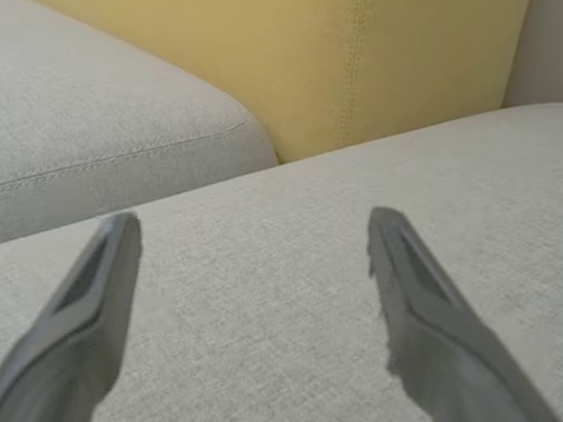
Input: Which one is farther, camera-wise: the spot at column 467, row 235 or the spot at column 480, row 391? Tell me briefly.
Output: Looks like the spot at column 467, row 235.
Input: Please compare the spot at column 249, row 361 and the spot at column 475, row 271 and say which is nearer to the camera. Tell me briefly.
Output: Closer: the spot at column 249, row 361
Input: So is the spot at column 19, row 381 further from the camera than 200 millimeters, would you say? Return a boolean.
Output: False
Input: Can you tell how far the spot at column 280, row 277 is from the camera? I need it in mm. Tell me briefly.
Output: Maybe 265 millimeters.
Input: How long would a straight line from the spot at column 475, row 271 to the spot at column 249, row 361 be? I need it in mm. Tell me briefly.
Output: 122 millimeters
